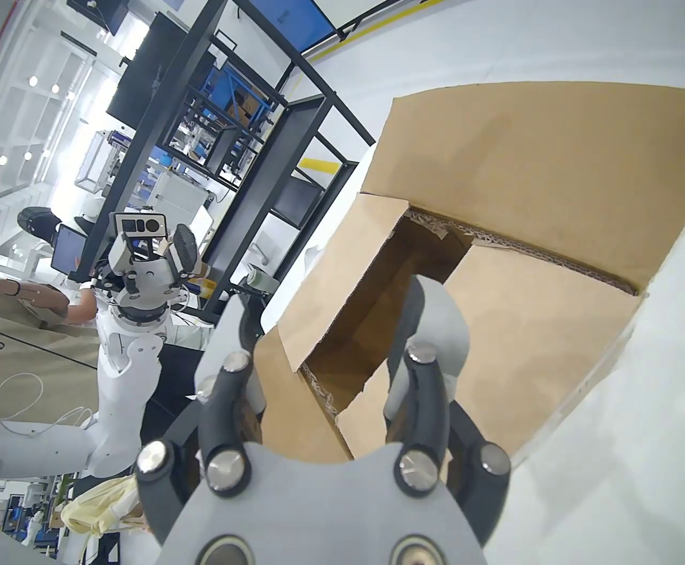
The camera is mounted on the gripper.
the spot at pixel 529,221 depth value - 189 millimeters
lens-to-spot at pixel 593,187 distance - 159 millimeters
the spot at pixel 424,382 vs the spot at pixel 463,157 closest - The spot at pixel 424,382
